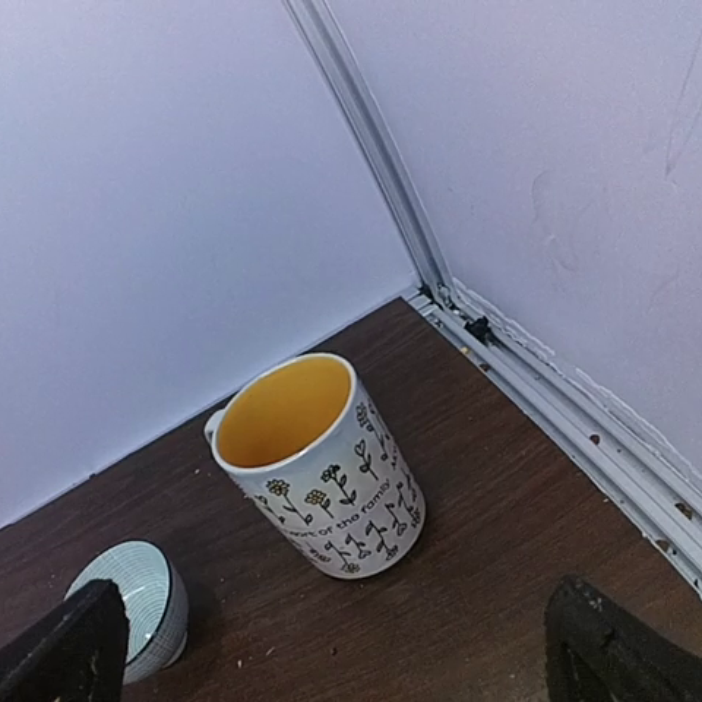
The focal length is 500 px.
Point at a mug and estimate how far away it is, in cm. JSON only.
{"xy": [329, 442], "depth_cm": 23.0}
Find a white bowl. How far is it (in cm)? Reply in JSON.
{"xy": [148, 581], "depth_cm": 32.3}
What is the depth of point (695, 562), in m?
0.20
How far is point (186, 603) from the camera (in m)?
0.28
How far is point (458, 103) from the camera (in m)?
0.32
